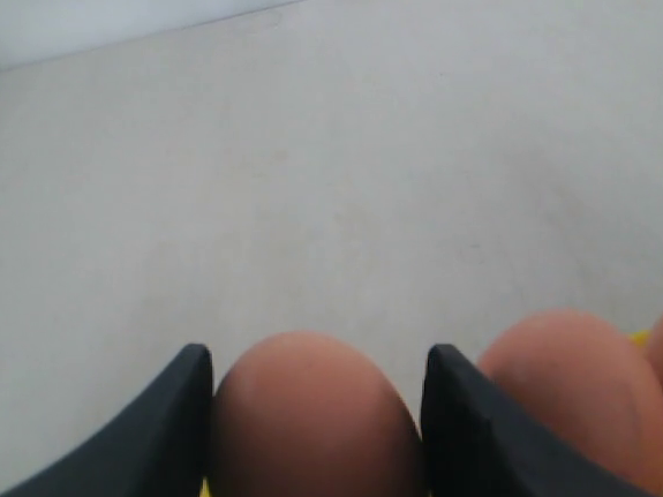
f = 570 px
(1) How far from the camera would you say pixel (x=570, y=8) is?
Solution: 0.424 m
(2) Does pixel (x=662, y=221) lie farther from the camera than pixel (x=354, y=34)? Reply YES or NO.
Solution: NO
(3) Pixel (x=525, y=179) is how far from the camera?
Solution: 0.281 m
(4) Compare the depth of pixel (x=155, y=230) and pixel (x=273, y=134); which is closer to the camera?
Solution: pixel (x=155, y=230)
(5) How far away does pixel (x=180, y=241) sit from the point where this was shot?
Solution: 0.295 m
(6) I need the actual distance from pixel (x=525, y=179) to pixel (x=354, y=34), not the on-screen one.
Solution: 0.244 m
